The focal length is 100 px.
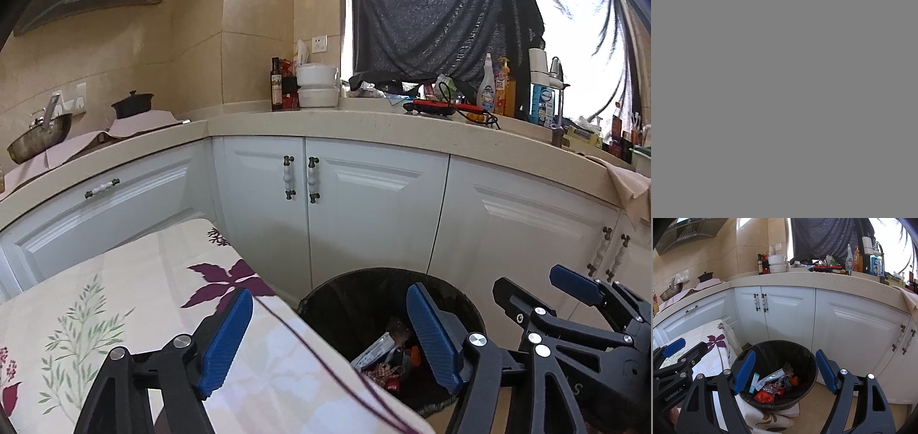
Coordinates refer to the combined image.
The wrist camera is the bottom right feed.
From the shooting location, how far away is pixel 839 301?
344 mm

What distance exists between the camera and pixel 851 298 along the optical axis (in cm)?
30.4

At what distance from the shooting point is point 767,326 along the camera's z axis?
69.5cm

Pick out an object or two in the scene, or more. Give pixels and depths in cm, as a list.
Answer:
- black trash bin (807, 356): 32.8 cm
- beige countertop (819, 279): 33.1 cm
- flowered cloth (707, 337): 31.5 cm

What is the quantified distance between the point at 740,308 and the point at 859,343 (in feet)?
3.000

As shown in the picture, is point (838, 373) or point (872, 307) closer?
point (838, 373)

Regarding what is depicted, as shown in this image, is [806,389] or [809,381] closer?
[806,389]

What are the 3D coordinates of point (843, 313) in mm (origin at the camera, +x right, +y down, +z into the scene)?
(225, -46, 352)

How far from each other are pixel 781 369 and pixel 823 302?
31.5 cm

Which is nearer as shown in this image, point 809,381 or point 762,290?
point 809,381

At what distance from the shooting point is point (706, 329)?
1.237 ft

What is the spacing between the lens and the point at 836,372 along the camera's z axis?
0.075 metres

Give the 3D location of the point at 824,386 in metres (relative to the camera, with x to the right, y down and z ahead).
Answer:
(0.303, 0.483, 0.659)

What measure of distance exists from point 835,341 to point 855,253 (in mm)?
776

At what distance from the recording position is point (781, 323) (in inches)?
23.61

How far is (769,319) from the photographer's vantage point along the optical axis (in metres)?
0.658

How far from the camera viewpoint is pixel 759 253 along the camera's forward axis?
0.835 metres

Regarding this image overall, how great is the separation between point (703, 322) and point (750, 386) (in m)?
0.677
